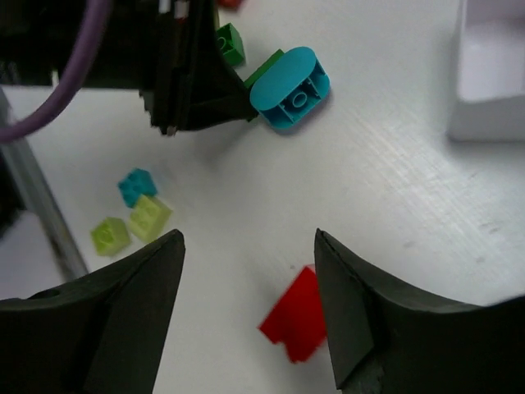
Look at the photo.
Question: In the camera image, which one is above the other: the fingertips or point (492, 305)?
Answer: the fingertips

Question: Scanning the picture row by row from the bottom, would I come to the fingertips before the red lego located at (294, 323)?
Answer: no

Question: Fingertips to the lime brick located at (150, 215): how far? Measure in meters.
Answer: 0.21 meters

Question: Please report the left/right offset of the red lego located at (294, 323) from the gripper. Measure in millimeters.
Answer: right by 30 millimeters

